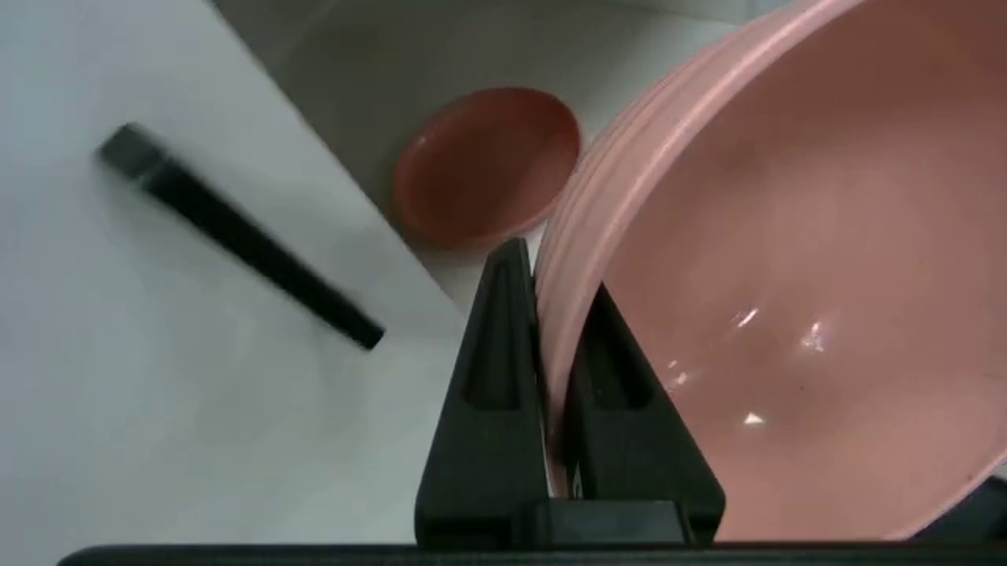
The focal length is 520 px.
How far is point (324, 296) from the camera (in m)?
0.16
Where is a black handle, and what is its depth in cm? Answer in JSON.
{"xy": [236, 236], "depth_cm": 13.4}
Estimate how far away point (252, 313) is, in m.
0.16
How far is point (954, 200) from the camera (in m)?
0.15
